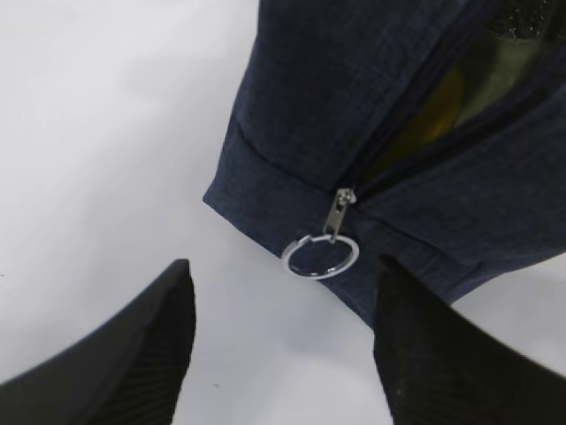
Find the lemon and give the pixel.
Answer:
(442, 101)

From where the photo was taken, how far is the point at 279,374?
0.22m

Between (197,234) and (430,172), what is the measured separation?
175 millimetres

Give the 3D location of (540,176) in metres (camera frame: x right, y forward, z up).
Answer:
(0.058, 0.100, 0.004)

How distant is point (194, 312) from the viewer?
0.388ft

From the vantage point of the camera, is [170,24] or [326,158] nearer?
[326,158]

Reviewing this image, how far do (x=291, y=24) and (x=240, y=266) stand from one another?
165 millimetres

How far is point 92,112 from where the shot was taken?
0.32 m

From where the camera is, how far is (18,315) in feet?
0.80

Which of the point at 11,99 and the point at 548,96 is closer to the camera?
the point at 548,96

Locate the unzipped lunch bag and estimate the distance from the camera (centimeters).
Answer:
[371,133], 12.8 centimeters

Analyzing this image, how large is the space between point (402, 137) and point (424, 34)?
1.39 inches

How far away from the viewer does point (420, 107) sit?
4.69 inches

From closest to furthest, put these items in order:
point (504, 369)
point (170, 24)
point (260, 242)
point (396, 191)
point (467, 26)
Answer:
point (504, 369) → point (467, 26) → point (396, 191) → point (260, 242) → point (170, 24)

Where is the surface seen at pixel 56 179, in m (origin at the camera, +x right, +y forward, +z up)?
(-0.152, 0.290, 0.011)

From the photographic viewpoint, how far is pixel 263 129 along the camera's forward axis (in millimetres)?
141

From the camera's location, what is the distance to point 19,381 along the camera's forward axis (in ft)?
0.22

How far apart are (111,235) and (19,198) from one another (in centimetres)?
7.3

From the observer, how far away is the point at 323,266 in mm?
185
